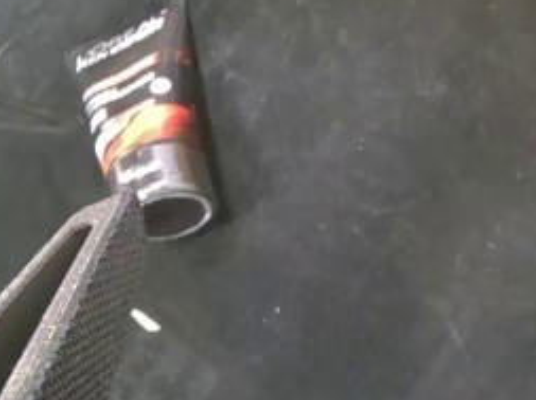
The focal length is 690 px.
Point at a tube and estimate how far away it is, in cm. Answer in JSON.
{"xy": [147, 106], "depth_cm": 33.3}
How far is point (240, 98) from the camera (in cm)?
36.2
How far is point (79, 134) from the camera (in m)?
0.381
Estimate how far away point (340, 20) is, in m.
0.354
